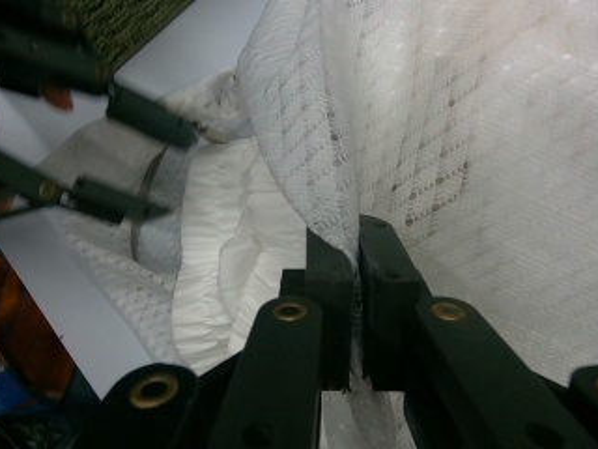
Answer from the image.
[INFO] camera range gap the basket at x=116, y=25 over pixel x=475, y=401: 0.222 meters.
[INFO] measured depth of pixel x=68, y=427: 0.323 meters.
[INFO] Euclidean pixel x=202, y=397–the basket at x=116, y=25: 0.286 meters.
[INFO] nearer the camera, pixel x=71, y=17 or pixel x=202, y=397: Pixel x=202, y=397.
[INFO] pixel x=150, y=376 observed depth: 0.061 meters.
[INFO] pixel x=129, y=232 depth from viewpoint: 0.252 meters.
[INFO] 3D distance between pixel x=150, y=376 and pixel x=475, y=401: 0.046 meters.
